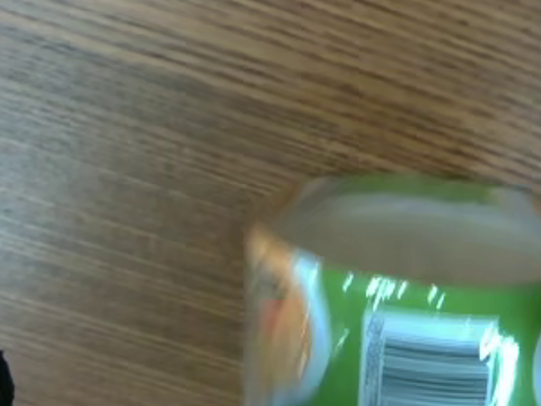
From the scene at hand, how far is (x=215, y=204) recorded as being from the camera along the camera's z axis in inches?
6.33

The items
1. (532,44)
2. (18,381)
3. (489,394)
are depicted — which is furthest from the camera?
(18,381)

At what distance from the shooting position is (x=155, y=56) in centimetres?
14.6

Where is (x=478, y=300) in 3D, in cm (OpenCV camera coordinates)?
(3.2, 1.5, 9.0)

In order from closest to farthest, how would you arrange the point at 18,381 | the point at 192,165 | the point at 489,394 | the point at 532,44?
1. the point at 489,394
2. the point at 532,44
3. the point at 192,165
4. the point at 18,381

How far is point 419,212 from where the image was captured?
144 mm

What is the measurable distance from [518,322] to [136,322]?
0.119m

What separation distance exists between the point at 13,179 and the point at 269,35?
0.081 metres

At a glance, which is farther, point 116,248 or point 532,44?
point 116,248

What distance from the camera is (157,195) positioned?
6.36 inches

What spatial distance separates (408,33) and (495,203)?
0.161ft

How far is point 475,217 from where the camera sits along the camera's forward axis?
143 millimetres

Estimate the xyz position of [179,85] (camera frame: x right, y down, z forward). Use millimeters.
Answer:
(-23, -30, 148)

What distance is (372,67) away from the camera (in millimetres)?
141

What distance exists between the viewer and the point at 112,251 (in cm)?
17.0

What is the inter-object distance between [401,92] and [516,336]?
71 millimetres

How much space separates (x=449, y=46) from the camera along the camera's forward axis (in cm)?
13.7

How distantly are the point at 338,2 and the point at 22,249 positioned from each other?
0.113 metres

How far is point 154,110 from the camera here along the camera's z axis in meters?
0.152

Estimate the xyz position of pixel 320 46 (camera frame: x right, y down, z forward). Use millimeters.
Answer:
(12, -38, 140)

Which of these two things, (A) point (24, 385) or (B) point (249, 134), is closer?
(B) point (249, 134)

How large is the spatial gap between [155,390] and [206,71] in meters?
0.103

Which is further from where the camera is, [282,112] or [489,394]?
[282,112]
